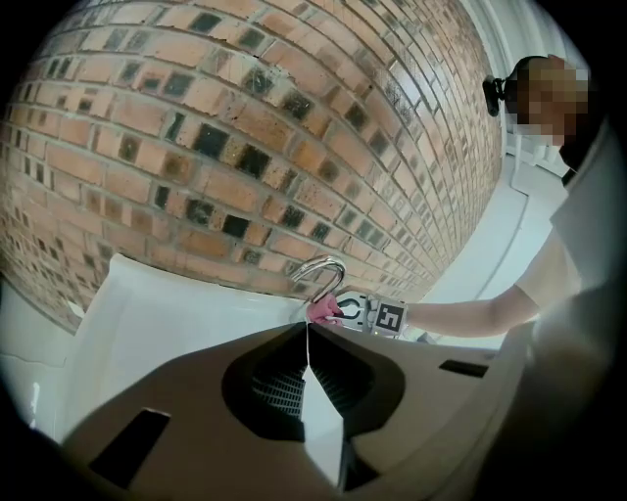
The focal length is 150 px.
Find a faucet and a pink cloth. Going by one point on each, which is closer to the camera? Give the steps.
Faucet: pixel (334, 263), depth ≈ 30.4 cm
Pink cloth: pixel (327, 306), depth ≈ 34.9 cm
Depths: 30.4 < 34.9
Closer: faucet
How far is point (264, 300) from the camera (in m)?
0.393
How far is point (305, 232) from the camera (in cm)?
33.5
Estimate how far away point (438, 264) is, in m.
0.865
